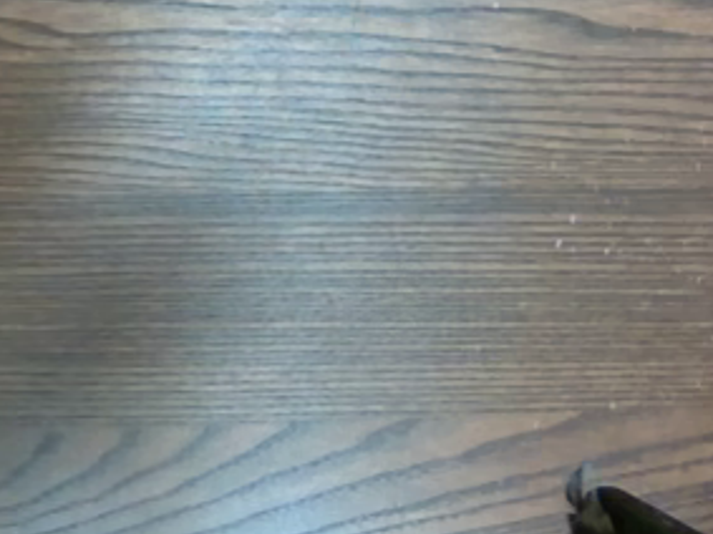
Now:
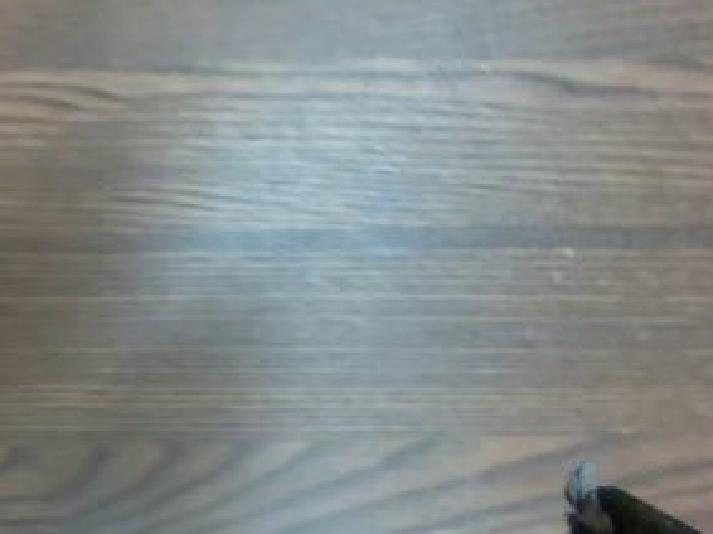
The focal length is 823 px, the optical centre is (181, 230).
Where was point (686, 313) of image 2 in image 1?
[691, 283]
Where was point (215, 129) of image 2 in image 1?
[178, 73]
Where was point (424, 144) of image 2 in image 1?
[420, 93]
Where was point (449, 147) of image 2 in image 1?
[448, 96]
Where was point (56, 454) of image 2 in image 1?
out of view
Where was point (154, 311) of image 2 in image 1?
[108, 283]
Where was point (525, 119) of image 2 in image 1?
[535, 65]
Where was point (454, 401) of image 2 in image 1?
[438, 379]
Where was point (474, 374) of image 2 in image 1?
[461, 349]
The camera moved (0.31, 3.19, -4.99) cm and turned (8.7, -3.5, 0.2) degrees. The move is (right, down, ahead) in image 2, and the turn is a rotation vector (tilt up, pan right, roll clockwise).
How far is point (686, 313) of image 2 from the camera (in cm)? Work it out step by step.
Same point in image 1: (691, 283)
Lens distortion: small
With the camera's turn undone = (691, 283) rotated by (-8.7, 3.5, -0.2) degrees = (776, 414)
Parallax in y = 414 − 313 = 101 px
Pixels from centre = 414 − 230 = 184 px
Depth = (focal length × move down − pixels from centre × move ahead) / parallax = (823 × 3.19 − 184 × (-4.99)) / 101 = (2625.37 − (-918.16)) / 101 = 3543.53 / 101 = 35.1 cm
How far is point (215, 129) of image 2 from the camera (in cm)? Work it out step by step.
Same point in image 1: (178, 73)
Lens distortion: small
With the camera's turn undone = (178, 73) rotated by (-8.7, 3.5, -0.2) degrees = (228, 200)
Parallax in y = 200 − 129 = 71 px
Pixels from centre = 200 − 230 = -30 px
Depth = (focal length × move down − pixels from centre × move ahead) / parallax = (823 × 3.19 − (-30) × (-4.99)) / 71 = (2625.37 − 149.7) / 71 = 2475.67 / 71 = 34.9 cm
